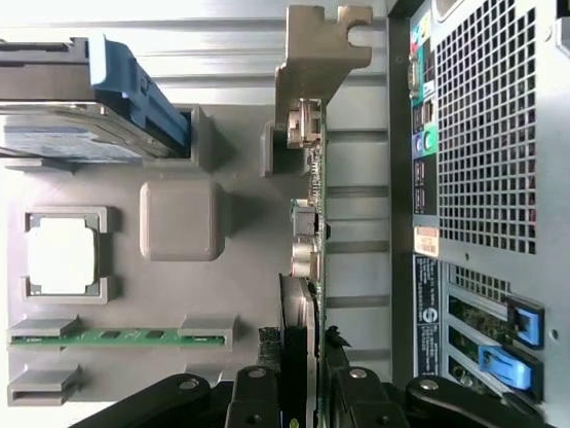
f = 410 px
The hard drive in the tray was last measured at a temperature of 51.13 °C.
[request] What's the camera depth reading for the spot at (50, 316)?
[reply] 10.8 in.
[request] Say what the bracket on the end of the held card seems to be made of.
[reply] It seems to be made of metal.
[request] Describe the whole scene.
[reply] A black gripper holds a circuit card with a metal bracket upright over a grey tray. The tray holds a hard drive with a blue end, a square chip and a thin green stick in fitted slots. To the right is a metal computer case with a mesh panel, ports and blue latches.
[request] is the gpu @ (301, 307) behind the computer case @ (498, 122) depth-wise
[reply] No.
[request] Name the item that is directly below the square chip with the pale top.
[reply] A green memory stick in a grey holder.
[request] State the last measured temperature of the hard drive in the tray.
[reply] The hard drive was last measured at 51.13 °C.
